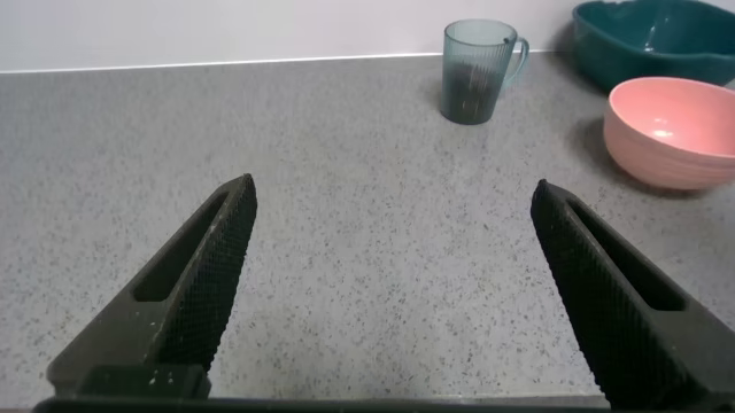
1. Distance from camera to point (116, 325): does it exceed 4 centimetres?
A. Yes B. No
A.
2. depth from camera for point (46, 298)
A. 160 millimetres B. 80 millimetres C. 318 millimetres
C.
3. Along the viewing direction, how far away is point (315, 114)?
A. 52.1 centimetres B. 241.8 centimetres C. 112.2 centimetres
A.
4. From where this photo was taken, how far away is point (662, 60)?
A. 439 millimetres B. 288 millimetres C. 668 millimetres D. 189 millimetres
A.
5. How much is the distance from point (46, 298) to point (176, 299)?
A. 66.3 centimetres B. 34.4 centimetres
B.
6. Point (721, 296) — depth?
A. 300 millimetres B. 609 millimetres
A.
